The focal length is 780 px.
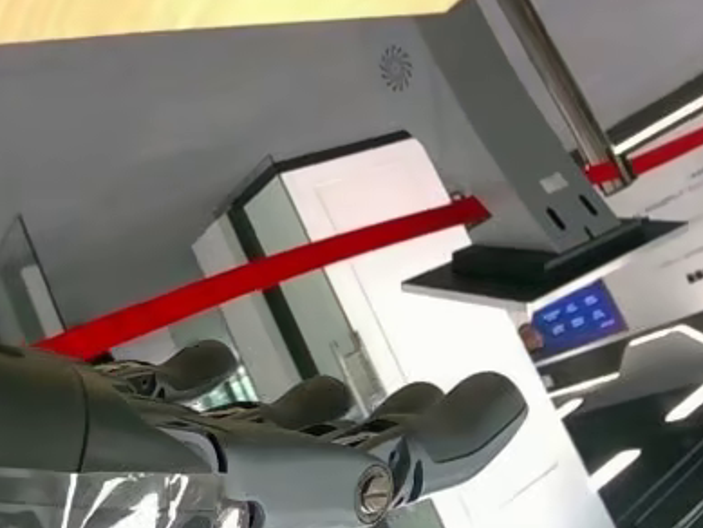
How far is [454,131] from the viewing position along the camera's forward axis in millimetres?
1479

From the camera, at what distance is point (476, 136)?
1432 millimetres

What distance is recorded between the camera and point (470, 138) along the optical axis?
57.08 inches

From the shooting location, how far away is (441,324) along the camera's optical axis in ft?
11.645

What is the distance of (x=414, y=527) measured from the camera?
3475mm

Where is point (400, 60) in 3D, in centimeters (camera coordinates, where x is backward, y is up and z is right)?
(-153.4, 40.7, 9.6)

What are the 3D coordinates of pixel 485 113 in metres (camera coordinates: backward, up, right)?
(-1.482, 0.290, 0.254)

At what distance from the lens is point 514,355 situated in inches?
144.01

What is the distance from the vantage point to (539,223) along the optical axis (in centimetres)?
139.8

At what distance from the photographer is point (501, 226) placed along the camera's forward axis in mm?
1469

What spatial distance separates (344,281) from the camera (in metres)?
3.466

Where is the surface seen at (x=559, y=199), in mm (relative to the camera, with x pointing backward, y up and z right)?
(-1437, 120, 380)
